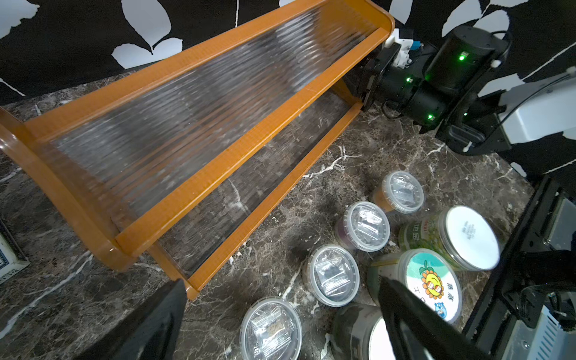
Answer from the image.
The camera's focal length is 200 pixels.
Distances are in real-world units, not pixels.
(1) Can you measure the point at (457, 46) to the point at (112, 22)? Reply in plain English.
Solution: Straight line: 21.4 in.
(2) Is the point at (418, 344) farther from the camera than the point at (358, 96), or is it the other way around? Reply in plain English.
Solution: Looks like the point at (358, 96).
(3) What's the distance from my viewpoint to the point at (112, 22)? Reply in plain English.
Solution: It's 14.1 in away.
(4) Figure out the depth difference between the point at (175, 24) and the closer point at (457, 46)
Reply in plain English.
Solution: Around 6.7 in, I think.
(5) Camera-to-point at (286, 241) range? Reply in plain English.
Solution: 12.9 in.
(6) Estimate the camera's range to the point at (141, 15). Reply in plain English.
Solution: About 14.8 in from the camera.
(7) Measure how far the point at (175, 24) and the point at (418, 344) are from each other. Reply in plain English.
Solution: Close to 22.3 in.
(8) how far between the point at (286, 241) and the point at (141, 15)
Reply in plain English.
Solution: Around 18.5 in.
